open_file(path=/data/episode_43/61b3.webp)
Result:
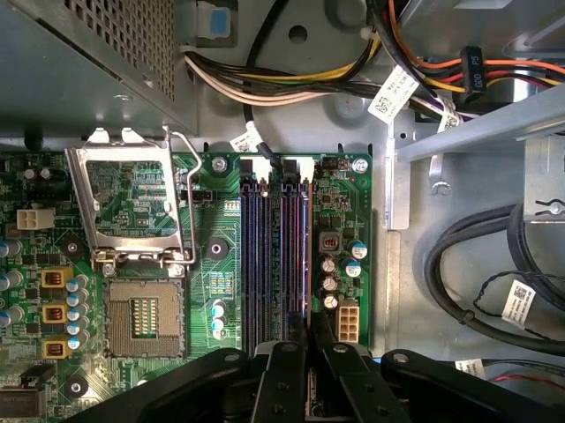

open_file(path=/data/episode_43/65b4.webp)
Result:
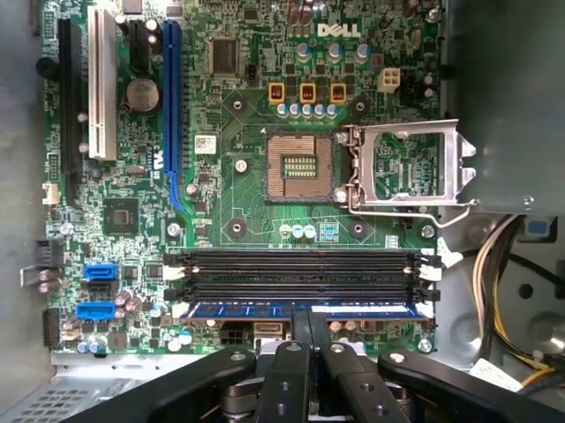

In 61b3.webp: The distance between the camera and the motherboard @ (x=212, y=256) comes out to 7.1 inches.
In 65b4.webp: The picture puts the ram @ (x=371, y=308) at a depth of 7.8 inches.
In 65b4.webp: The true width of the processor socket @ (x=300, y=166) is 1.6 inches.
